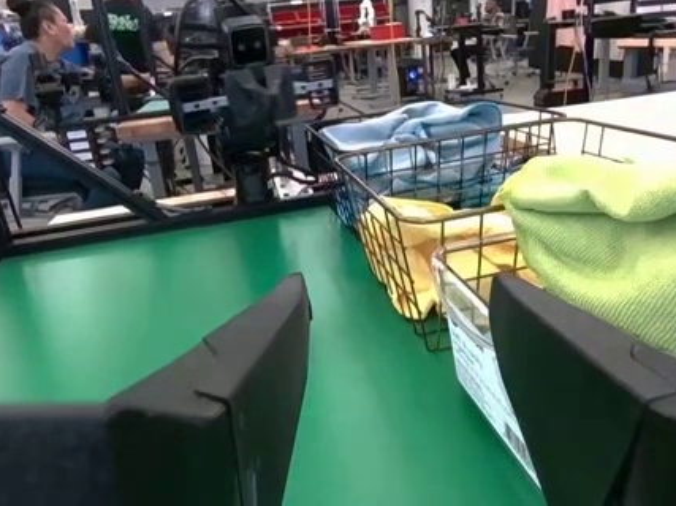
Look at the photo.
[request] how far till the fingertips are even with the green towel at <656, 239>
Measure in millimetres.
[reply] approx. 134 mm
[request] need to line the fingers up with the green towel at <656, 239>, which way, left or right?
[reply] right
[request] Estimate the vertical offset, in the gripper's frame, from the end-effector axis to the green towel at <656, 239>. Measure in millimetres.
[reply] down: 39 mm
